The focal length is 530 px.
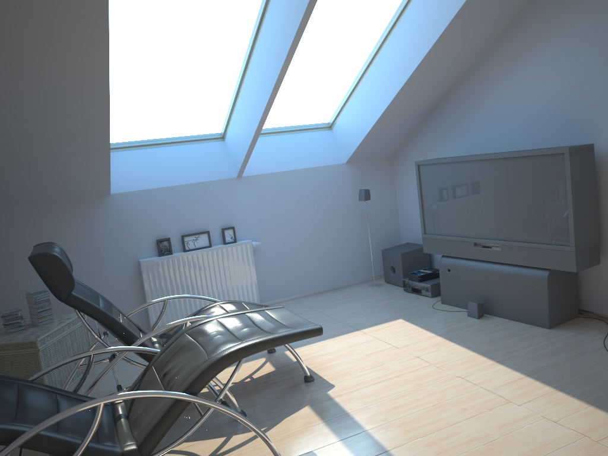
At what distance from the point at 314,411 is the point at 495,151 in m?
3.13

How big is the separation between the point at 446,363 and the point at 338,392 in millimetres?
858

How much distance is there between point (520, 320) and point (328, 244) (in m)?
2.49

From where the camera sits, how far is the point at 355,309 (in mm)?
5474

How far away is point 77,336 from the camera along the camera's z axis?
4.53 meters

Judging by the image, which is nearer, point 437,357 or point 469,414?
point 469,414

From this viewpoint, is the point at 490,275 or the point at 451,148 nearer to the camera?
the point at 490,275

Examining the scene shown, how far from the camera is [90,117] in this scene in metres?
4.08

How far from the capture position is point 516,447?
2.71 m

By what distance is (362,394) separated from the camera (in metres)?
3.53

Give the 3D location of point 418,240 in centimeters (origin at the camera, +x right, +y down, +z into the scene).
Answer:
(141, 15, 645)

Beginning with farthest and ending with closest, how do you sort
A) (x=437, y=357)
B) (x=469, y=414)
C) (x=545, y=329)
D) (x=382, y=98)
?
(x=382, y=98) > (x=545, y=329) > (x=437, y=357) > (x=469, y=414)

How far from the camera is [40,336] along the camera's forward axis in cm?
405

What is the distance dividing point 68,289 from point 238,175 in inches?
114

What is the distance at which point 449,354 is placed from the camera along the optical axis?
13.1 ft

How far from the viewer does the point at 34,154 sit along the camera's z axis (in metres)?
4.28

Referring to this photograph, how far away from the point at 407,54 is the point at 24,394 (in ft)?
13.6

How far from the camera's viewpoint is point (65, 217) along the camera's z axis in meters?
5.12

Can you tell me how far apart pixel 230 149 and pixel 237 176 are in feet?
1.02

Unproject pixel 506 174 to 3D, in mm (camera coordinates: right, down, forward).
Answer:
(1703, -453, 4436)

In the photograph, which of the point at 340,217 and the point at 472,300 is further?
the point at 340,217

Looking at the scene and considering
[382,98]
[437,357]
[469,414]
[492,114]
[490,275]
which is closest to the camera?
[469,414]

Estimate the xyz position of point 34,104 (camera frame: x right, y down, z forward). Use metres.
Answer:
(-1.92, -0.88, 3.75)
